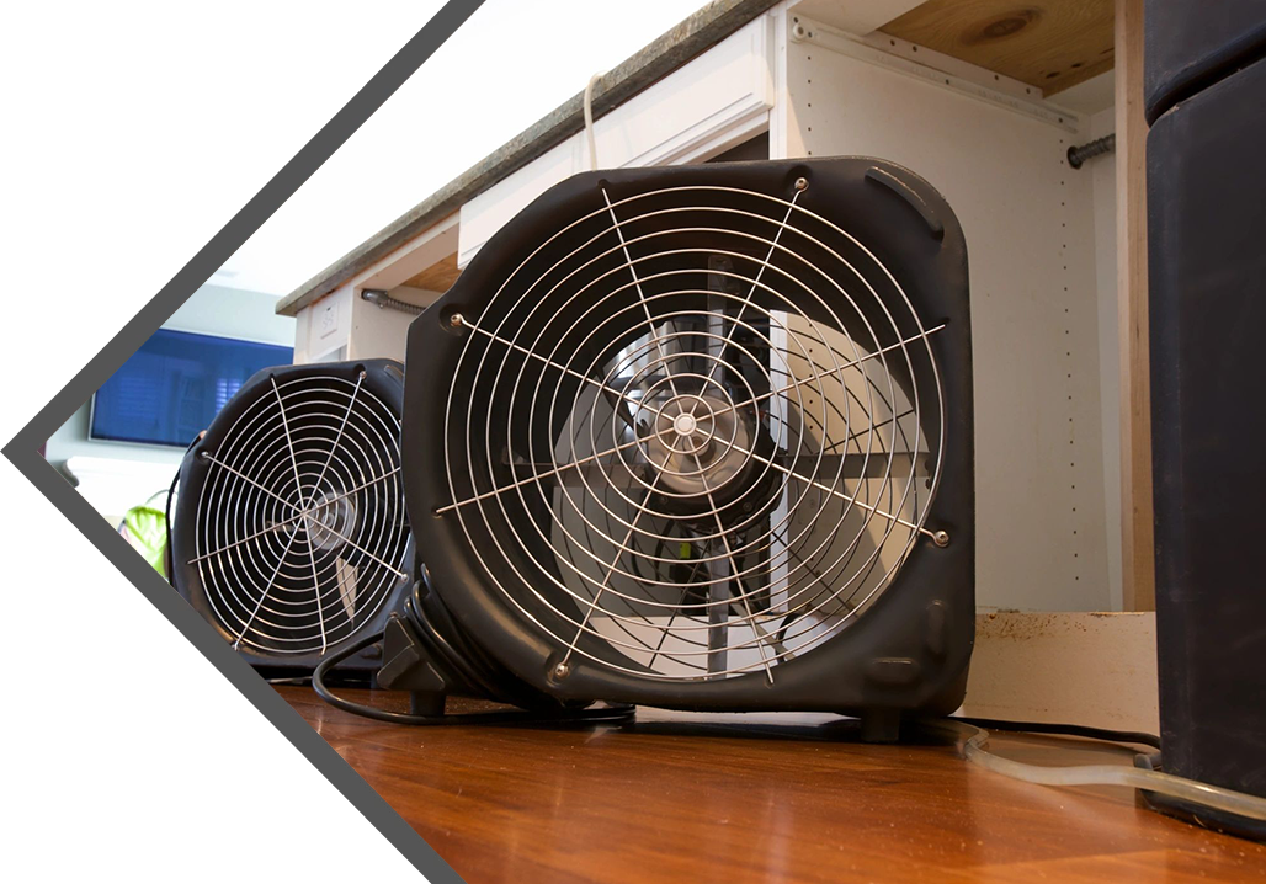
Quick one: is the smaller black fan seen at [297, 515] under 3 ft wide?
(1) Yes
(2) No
1
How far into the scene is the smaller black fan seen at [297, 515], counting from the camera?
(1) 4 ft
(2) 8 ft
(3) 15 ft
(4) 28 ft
2
